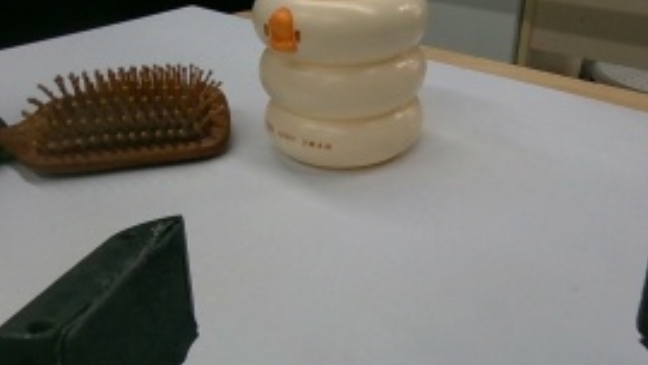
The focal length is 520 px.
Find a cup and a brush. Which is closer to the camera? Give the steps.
Cup: at (342, 68), depth ~ 28.5 cm
Brush: at (118, 123), depth ~ 31.8 cm
Comparison: 28.5 < 31.8
Closer to the camera: cup
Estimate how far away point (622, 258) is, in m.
0.249
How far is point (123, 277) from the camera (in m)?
0.072
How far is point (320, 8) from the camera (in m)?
0.270
